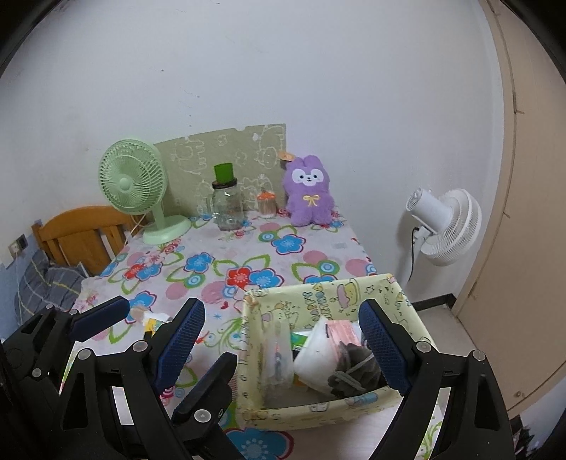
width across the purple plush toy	11.9 cm
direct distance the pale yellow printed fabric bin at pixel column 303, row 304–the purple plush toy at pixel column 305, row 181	41.4 cm
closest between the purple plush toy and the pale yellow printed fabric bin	The pale yellow printed fabric bin
